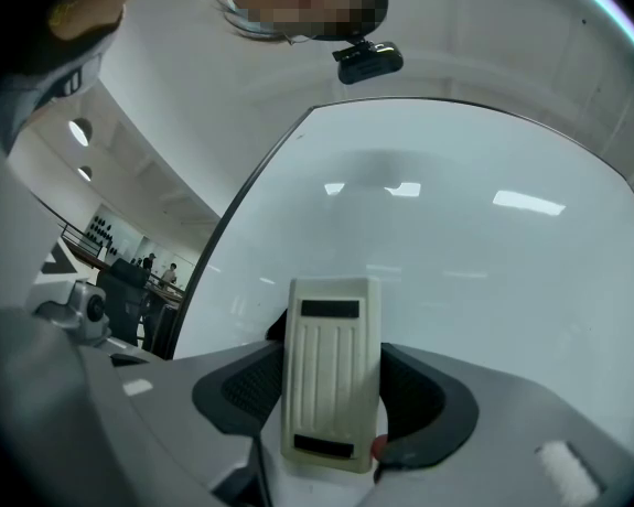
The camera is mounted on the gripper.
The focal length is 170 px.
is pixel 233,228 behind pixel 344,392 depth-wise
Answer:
yes
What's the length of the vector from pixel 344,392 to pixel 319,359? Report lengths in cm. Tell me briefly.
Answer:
The segment joining pixel 344,392 and pixel 319,359 has a length of 2.0 cm.
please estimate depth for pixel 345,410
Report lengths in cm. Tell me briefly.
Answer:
Pixel 345,410 appears at a camera distance of 5.7 cm.
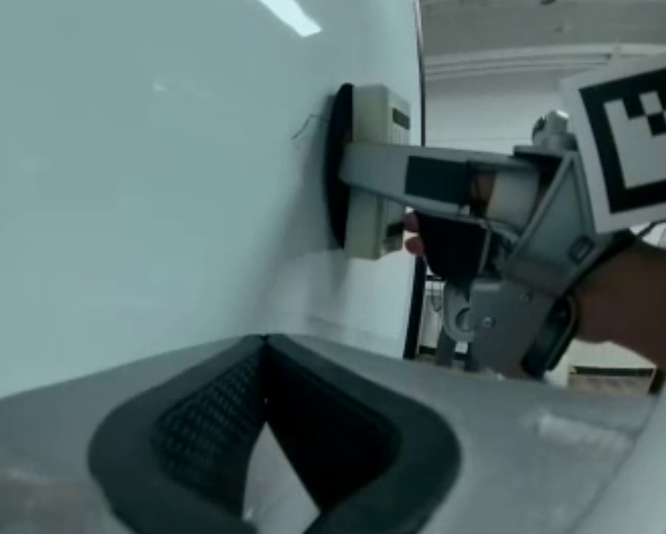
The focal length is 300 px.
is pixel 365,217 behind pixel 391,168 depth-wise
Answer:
yes
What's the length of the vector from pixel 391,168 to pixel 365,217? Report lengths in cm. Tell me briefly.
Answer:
The segment joining pixel 391,168 and pixel 365,217 has a length of 4.2 cm.
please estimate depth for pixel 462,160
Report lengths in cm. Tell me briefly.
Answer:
Pixel 462,160 appears at a camera distance of 14.8 cm.
